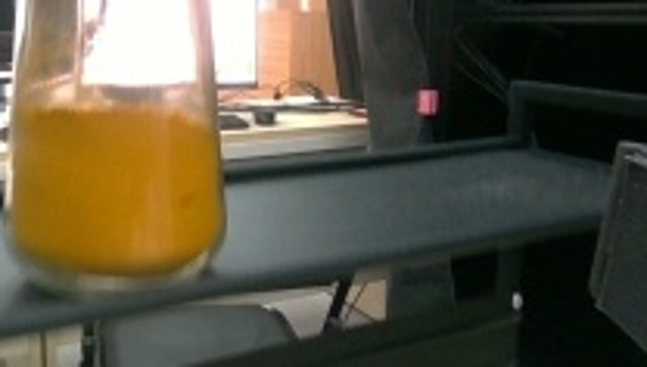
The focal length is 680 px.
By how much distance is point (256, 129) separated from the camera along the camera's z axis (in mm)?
1788

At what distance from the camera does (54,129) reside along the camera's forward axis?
0.179 m

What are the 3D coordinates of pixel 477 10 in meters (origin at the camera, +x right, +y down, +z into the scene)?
(0.328, -0.379, 1.532)

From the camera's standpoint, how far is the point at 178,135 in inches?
7.42

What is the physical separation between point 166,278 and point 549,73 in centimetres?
149.2

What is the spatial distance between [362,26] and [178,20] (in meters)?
1.475

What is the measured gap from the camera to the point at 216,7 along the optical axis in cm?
191.8

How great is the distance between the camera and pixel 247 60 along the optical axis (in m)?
2.004

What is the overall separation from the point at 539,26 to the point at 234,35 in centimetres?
83.5

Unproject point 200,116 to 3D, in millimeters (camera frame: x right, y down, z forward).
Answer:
(-36, -20, 195)

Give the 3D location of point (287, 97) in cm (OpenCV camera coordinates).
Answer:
(-12.7, -29.1, 229.4)

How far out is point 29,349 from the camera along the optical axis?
1.520m

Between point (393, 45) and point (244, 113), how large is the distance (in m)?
0.586

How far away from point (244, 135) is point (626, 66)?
849 mm

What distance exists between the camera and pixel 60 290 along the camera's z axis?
0.187 metres

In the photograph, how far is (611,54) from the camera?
4.651 ft

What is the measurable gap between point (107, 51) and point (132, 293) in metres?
0.068

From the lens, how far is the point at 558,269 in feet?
4.958
